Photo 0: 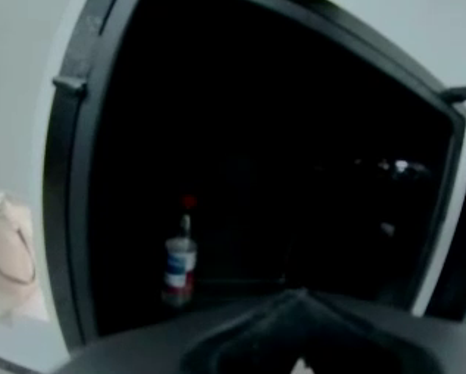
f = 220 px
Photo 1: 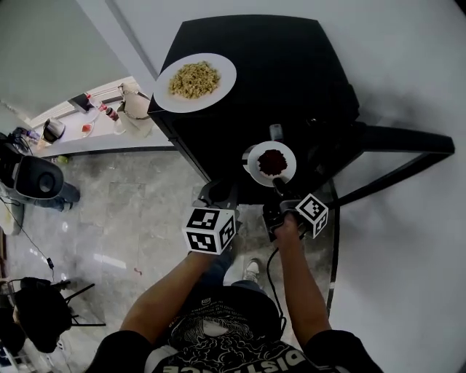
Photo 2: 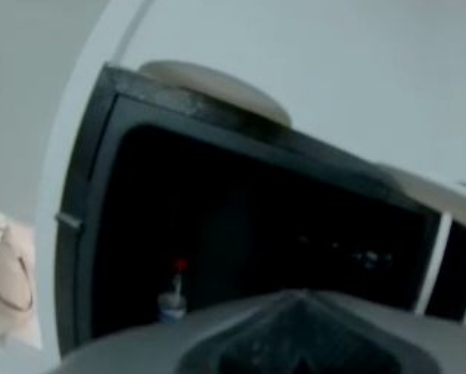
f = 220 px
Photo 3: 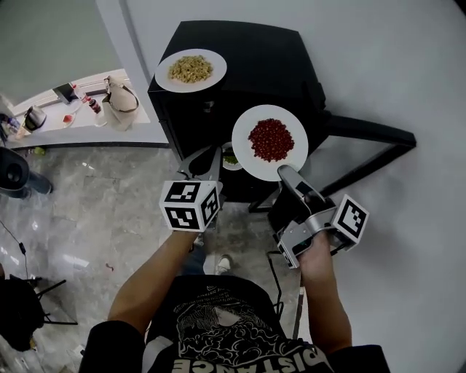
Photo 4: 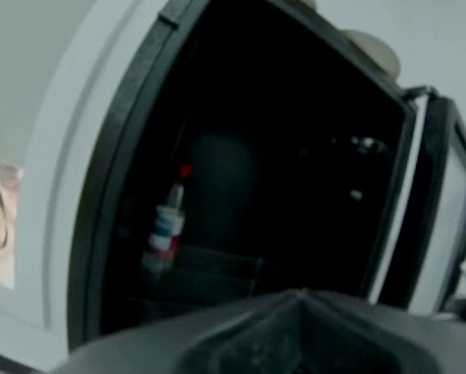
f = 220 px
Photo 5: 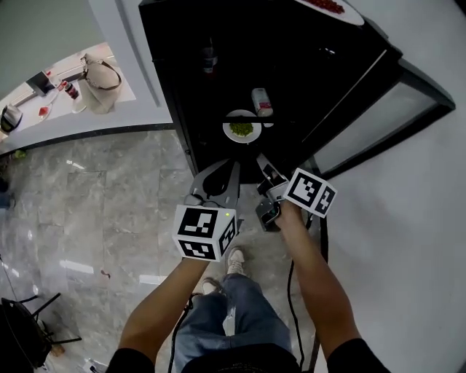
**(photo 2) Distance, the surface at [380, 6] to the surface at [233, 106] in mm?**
roughly 841 millimetres

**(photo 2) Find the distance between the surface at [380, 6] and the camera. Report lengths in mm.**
roughly 525 millimetres

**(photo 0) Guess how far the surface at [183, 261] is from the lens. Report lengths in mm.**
roughly 402 millimetres

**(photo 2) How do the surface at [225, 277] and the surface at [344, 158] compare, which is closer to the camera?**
the surface at [344, 158]

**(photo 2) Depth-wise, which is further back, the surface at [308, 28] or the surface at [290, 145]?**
the surface at [308, 28]

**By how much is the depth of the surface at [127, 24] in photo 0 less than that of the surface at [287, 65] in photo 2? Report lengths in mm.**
410 millimetres

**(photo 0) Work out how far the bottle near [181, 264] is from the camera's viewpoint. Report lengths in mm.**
roughly 402 millimetres

